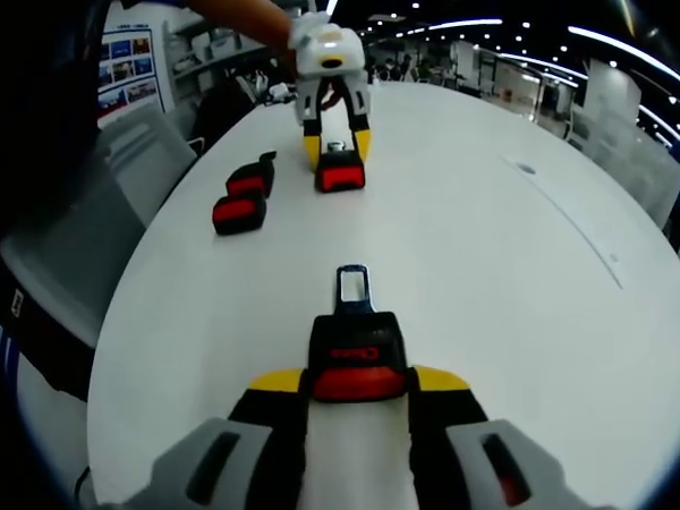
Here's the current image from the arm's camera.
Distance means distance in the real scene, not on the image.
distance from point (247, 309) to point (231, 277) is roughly 3.9 cm
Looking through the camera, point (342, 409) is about 10.9 cm away.
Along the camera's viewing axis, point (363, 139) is 26.8 cm out.
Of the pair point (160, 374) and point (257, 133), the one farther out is point (257, 133).
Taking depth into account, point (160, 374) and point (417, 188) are 30.3 cm apart.
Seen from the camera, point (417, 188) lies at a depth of 25.3 cm.
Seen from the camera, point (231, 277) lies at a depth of 18.2 cm.
